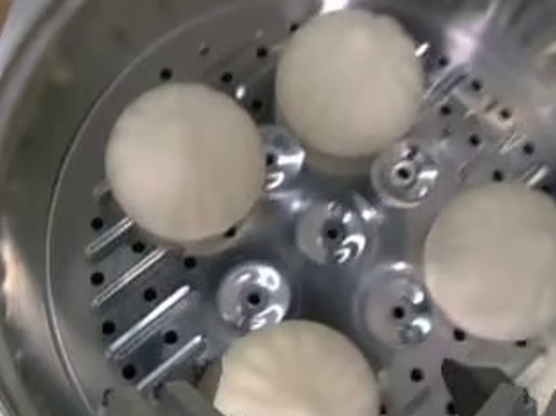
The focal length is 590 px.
Width of the others at 348,80 please. In cm, please.

~7.2 cm.

depth of the steamer at 18,170
In cm, please.

~24.7 cm.

What is the distance between the others at 348,80 and the steamer at 18,170, measured point to point? In cm, please.

~15.2 cm.

Give the depth of the others at 348,80 relative to the camera. In cm, please.

~27.8 cm.

